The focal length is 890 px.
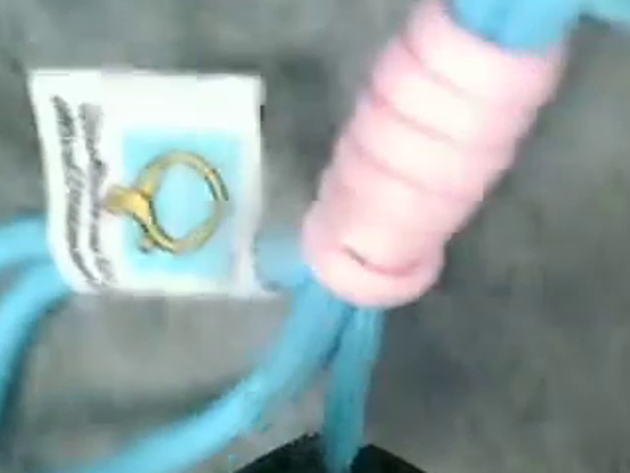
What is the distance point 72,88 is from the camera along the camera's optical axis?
0.383ft

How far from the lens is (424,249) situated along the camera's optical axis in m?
0.103

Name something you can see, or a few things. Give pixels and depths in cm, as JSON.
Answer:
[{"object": "pink bead", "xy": [428, 150], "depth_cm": 9.5}, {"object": "white tag", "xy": [152, 179], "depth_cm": 11.9}]

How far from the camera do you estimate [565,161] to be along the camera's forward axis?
0.117 metres

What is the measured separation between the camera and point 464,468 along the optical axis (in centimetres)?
12.9

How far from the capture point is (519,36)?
9.2 centimetres

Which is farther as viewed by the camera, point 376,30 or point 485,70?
point 376,30

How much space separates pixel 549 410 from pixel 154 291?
0.058 metres

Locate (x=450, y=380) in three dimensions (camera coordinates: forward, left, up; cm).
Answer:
(12.6, -1.9, -2.1)

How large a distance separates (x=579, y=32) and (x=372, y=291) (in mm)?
42

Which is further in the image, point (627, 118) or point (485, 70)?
point (627, 118)

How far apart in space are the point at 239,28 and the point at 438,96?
1.36 inches

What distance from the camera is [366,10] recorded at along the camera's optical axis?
11.5 cm

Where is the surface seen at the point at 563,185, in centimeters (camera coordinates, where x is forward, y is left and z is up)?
(11.8, -3.3, 0.7)

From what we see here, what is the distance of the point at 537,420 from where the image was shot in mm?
126

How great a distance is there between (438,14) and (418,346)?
49mm

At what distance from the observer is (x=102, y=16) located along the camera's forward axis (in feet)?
0.389
